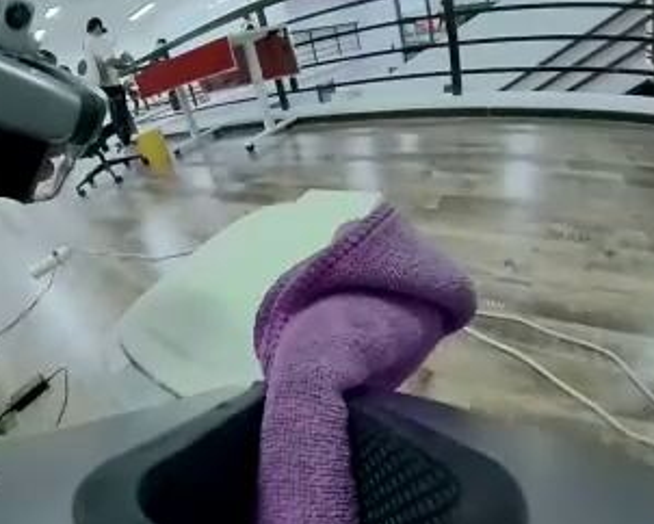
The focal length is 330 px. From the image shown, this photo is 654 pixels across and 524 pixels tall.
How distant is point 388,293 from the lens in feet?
0.36

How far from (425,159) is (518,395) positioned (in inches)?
43.77

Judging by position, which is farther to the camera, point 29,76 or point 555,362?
point 555,362

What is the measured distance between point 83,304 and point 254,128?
2033 millimetres

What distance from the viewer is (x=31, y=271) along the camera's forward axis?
1287 mm

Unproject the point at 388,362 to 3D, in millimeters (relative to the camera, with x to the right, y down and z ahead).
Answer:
(20, 33, 107)

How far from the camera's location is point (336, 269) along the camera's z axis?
10.9 cm

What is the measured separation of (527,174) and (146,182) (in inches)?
87.77

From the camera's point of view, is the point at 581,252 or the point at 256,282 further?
the point at 581,252

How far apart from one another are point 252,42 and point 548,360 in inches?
87.98

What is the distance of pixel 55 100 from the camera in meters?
0.10

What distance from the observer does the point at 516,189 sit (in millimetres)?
1037

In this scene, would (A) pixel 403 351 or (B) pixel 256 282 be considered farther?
(B) pixel 256 282

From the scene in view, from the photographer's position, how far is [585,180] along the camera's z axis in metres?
0.98

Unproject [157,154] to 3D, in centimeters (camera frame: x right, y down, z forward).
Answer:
(-135.9, -84.3, 232.9)

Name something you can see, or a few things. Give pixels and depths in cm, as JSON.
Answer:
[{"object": "bin", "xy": [234, 265], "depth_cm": 30.2}, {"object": "cloth", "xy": [330, 364], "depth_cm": 9.9}]

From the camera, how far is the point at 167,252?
119.4cm

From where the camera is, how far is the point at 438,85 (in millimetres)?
1943
